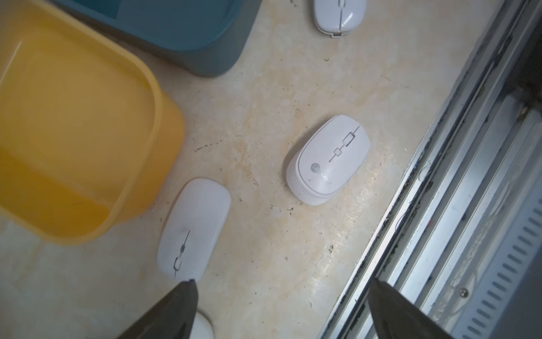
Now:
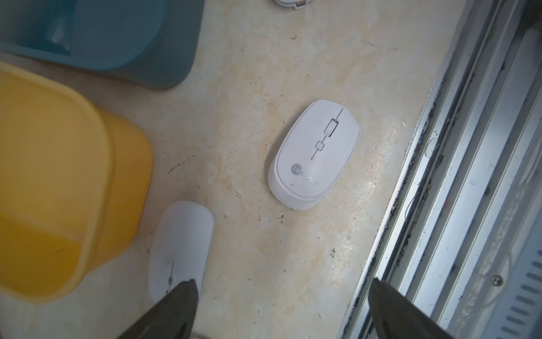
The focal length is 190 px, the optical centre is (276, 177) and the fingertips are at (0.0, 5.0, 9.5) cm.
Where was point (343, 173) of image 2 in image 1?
[351, 180]
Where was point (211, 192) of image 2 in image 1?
[232, 176]
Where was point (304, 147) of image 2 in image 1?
[324, 150]
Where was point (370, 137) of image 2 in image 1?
[377, 154]
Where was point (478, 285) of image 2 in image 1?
[448, 295]
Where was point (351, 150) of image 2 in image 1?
[362, 161]
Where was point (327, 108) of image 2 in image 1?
[347, 122]
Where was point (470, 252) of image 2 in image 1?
[445, 266]
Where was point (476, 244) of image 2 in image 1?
[451, 260]
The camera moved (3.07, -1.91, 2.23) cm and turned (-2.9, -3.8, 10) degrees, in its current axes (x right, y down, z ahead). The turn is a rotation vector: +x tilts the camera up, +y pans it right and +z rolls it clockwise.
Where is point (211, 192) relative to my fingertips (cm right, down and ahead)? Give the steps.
Match in image 1: (232, 176)
Lens distortion: small
With the camera's turn undone = (232, 176) rotated by (2.9, 3.8, -10) degrees = (245, 173)
Shift in x = 245 - 211 = 34 px
Pixels from centre = 245 - 276 = -31 px
Depth = (focal length * move right - pixels from centre * move ahead) / shift = (190 * 3.07 - (-31) * 2.23) / 34 = (583.3 - (-69.13)) / 34 = 652.43 / 34 = 19.2 cm
Right of the camera = (x - centre x) * depth / focal length = (211 - 276) * 19.2 / 190 = -6.6 cm
Down from the camera = (y - centre y) * depth / focal length = (192 - 177) * 19.2 / 190 = 1.5 cm
From the fingertips = (right, down, depth) - fingertips = (-6.6, 1.5, 19.2) - (0.0, 5.0, 9.5) = (-6.6, -3.5, 9.7) cm
Between the fingers? no
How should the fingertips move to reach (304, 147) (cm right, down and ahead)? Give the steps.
Match in image 1: (324, 150)
Lens distortion: small
With the camera's turn undone = (324, 150) rotated by (2.9, 3.8, -10) degrees = (332, 130)
Shift in x = 332 - 304 = 28 px
Pixels from centre = 332 - 276 = 56 px
Depth = (focal length * move right - pixels from centre * move ahead) / shift = (190 * 3.07 - 56 * 2.23) / 28 = (583.3 - 124.88) / 28 = 458.42 / 28 = 16.4 cm
Right of the camera ≈ 2.4 cm
Down from the camera ≈ -2.4 cm
From the fingertips = (right, down, depth) - fingertips = (2.4, -2.4, 16.4) - (0.0, 5.0, 9.5) = (2.4, -7.4, 6.9) cm
Between the fingers? no
